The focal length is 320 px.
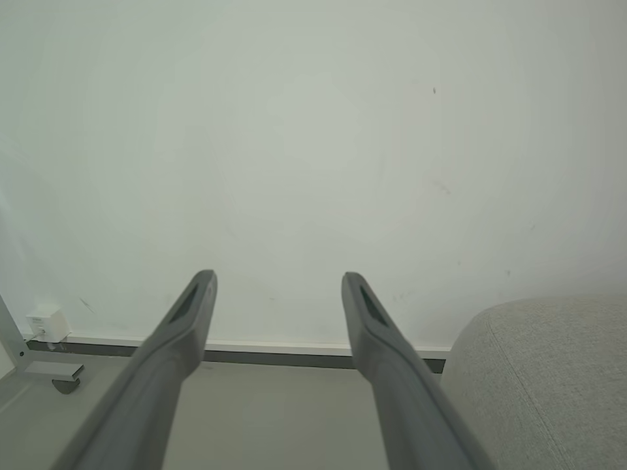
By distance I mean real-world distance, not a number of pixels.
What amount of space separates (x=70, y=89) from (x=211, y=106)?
31.1cm

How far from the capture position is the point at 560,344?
33.1 centimetres

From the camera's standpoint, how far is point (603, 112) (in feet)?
1.758

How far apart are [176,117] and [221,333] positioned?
514 millimetres

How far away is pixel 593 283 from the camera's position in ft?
2.075

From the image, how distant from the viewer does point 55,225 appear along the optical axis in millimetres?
738

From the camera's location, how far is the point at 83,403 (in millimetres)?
696

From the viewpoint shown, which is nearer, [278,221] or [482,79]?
[482,79]

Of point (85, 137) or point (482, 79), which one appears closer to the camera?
point (482, 79)

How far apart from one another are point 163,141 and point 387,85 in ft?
1.429

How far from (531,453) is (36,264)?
3.558 ft

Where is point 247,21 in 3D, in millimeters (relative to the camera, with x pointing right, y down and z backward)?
(-113, -357, -549)

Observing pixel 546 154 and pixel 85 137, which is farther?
pixel 85 137

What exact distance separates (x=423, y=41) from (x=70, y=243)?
878mm

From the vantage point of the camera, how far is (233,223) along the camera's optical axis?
2.232 ft

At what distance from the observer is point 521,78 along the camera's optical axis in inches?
21.04

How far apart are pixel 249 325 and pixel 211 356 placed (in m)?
0.158

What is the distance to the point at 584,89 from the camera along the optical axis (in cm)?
52.8

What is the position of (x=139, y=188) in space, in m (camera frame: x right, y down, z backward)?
(-0.384, -0.104, -0.678)

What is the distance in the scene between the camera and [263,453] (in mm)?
577

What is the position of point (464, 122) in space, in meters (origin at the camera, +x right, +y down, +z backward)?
(0.247, -0.186, -0.566)
